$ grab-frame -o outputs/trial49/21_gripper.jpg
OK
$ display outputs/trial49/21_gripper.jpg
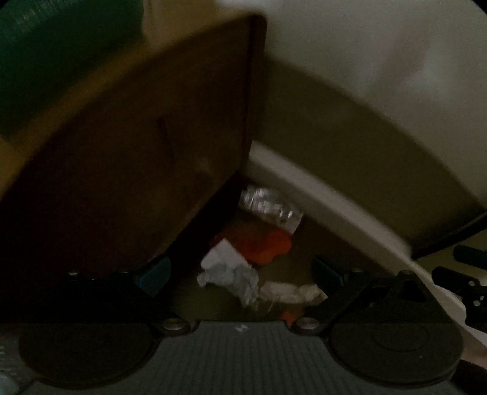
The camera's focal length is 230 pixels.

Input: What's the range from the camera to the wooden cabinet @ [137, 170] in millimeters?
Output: 225 millimetres
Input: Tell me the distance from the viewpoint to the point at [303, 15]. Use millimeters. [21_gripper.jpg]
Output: 259 millimetres
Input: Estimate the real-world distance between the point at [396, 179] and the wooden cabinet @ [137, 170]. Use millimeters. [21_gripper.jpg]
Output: 464 millimetres
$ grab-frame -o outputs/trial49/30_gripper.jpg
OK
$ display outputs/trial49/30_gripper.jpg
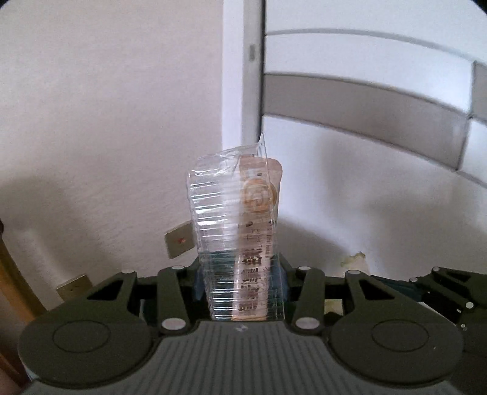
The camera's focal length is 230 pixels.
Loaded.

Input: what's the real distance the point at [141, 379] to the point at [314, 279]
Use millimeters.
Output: 78 millimetres
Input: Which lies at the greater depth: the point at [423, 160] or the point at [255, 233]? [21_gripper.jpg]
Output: the point at [255, 233]
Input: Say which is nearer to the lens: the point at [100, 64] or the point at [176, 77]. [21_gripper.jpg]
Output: the point at [100, 64]
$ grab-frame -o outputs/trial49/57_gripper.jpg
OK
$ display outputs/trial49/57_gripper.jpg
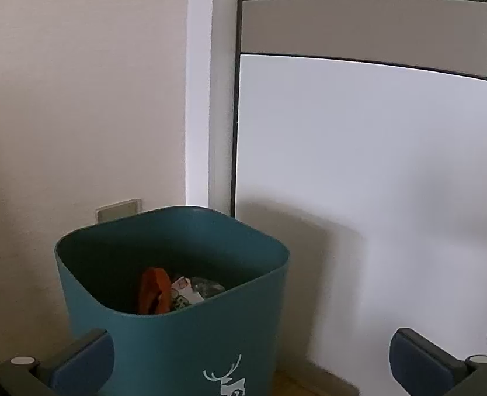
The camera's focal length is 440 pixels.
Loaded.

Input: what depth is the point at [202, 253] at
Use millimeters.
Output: 634 millimetres
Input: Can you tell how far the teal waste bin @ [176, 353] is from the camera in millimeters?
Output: 394 millimetres
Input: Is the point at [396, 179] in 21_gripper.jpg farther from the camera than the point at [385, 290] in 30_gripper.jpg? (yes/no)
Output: yes
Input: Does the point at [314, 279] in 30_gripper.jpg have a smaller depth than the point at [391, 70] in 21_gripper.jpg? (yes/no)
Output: yes
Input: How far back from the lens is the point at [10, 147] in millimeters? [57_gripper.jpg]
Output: 574 millimetres
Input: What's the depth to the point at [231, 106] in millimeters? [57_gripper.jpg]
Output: 783 millimetres
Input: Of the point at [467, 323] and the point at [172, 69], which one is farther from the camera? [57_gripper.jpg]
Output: the point at [172, 69]
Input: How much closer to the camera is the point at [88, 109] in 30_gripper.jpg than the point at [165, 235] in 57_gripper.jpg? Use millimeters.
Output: 302 millimetres
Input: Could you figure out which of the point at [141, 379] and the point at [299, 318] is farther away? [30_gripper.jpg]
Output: the point at [299, 318]
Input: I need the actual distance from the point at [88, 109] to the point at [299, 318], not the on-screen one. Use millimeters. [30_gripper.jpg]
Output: 463 millimetres
